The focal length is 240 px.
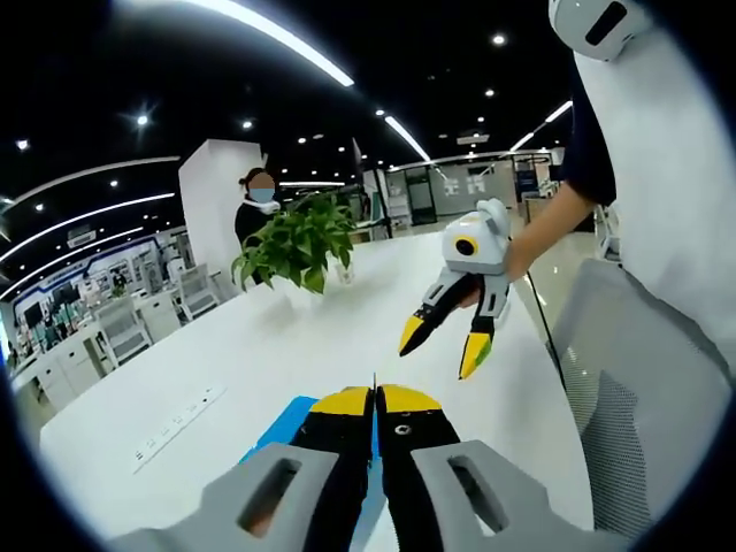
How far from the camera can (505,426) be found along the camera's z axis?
0.709 feet

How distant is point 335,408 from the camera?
0.282 feet

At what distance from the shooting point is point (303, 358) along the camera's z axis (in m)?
0.466

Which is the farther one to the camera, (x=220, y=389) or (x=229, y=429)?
(x=220, y=389)

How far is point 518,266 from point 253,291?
1162 mm

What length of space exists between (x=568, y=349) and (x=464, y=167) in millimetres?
5745

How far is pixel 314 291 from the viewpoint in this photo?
666 millimetres

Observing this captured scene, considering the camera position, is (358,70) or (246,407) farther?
(358,70)

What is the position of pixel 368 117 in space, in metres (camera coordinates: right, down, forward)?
(-0.081, -2.828, 3.658)

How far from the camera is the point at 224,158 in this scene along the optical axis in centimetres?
266.7

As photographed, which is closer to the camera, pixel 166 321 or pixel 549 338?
pixel 549 338

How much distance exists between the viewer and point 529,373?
0.284 m

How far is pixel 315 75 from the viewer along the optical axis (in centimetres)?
220.2

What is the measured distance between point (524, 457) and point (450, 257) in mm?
253

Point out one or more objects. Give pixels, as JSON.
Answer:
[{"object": "grey mesh chair", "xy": [644, 392]}]

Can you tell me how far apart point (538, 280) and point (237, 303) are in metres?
3.103

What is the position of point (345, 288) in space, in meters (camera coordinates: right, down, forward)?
(-0.100, 0.041, 0.877)

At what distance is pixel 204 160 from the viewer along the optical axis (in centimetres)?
248.0
